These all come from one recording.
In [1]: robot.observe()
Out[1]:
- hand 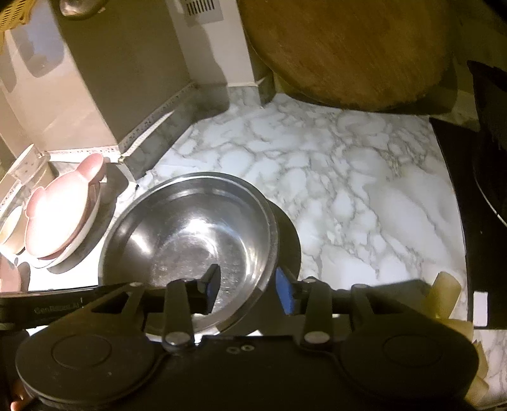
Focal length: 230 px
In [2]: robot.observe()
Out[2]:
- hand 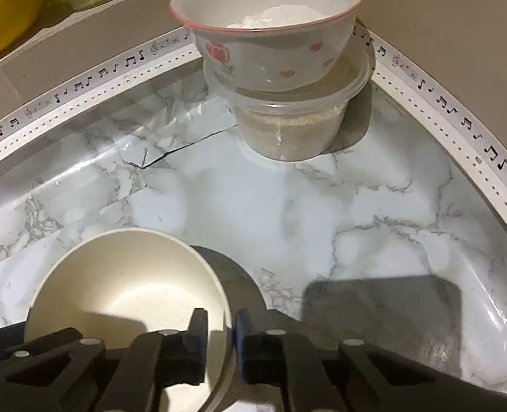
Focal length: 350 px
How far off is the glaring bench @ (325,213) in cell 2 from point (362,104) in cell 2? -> About 9.2 cm.
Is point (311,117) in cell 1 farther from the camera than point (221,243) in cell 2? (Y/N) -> Y.
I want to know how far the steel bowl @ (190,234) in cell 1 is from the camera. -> About 24.1 cm.
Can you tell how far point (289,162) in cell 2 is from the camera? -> About 26.9 cm.
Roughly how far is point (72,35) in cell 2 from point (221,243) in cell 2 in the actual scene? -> About 18.7 cm.
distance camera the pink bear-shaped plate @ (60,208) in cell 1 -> About 33.9 cm.
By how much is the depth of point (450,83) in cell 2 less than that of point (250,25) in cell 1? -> 12.3 cm.
